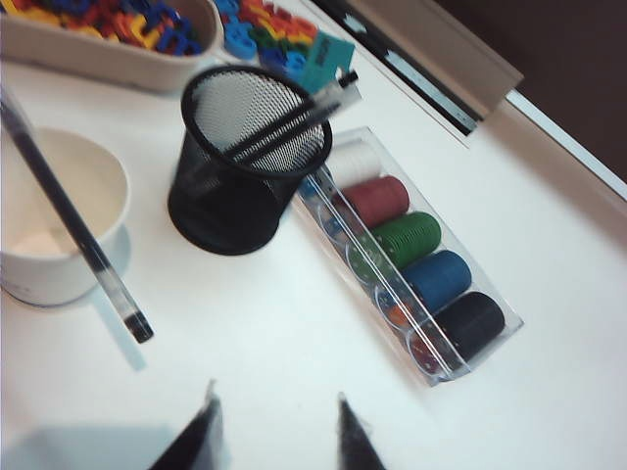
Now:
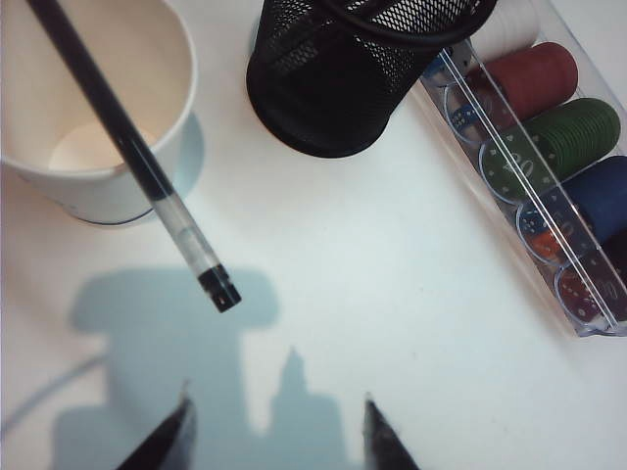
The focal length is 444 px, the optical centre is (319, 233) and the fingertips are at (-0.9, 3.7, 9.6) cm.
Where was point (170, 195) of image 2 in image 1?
[108, 268]
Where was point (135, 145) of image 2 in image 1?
[86, 235]
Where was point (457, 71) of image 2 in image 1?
[323, 195]
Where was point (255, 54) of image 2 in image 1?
[174, 184]
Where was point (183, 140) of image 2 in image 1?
[115, 244]
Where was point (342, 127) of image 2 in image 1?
[241, 232]
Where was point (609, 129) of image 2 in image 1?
[433, 232]
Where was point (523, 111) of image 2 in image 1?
[371, 221]
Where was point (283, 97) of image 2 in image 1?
[196, 213]
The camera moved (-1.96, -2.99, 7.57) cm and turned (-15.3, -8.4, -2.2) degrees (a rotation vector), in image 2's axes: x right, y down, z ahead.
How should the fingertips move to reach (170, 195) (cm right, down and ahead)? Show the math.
Match in image 1: (108, 268)
Lens distortion: small
Corrected for the turn = (108, 268) rotated by (15.3, 8.4, 2.2) degrees = (182, 143)
Parallax in y = 143 - 195 = -52 px
Pixels from centre = 143 - 233 = -90 px
Depth = (focal length × move down - pixels from centre × move ahead) / parallax = (444 × (-2.99) - (-90) × 7.57) / (-52) = (-1327.56 - (-681.3)) / (-52) = -646.26 / (-52) = 12.4 cm
Right of the camera = (x - centre x) × depth / focal length = (170 - 319) × 12.4 / 444 = -4.2 cm
Down from the camera = (y - centre y) × depth / focal length = (195 - 233) × 12.4 / 444 = -1.1 cm
Offset = (right, down, depth) - fingertips = (-4.2, -1.1, 12.4) - (-0.9, 3.7, 9.6) = (-3.3, -4.8, 2.8) cm
Between the fingers? no
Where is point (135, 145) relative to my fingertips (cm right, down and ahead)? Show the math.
Match in image 1: (86, 235)
Lens distortion: small
Corrected for the turn = (86, 235) rotated by (15.3, 8.4, 2.2) degrees = (159, 110)
Parallax in y = 110 - 145 = -35 px
Pixels from centre = 110 - 233 = -123 px
Depth = (focal length × move down - pixels from centre × move ahead) / parallax = (444 × (-2.99) - (-123) × 7.57) / (-35) = (-1327.56 - (-931.11)) / (-35) = -396.45 / (-35) = 11.3 cm
Right of the camera = (x - centre x) × depth / focal length = (135 - 319) × 11.3 / 444 = -4.7 cm
Down from the camera = (y - centre y) × depth / focal length = (145 - 233) × 11.3 / 444 = -2.2 cm
Offset = (right, down, depth) - fingertips = (-4.7, -2.2, 11.3) - (-0.9, 3.7, 9.6) = (-3.8, -5.9, 1.7) cm
Between the fingers? no
